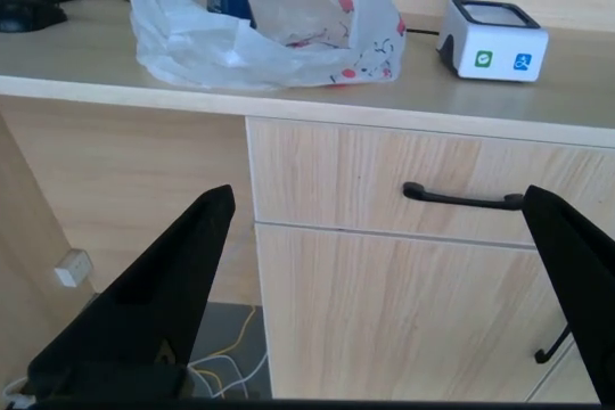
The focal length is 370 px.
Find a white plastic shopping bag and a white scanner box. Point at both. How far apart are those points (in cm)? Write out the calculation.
White plastic shopping bag: at (269, 41), depth ≈ 27.0 cm
White scanner box: at (495, 37), depth ≈ 40.0 cm
Offset in the image plane ≈ 22.6 cm
Depth offset = 40.0 − 27.0 = 13.0 cm
Straight-line distance = √(offset in the image plane² + depth offset²) = √(22.6² + 13.0²) = 26.1 cm
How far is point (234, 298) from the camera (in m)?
1.240
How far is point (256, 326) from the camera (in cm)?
118.3
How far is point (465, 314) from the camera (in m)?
0.525
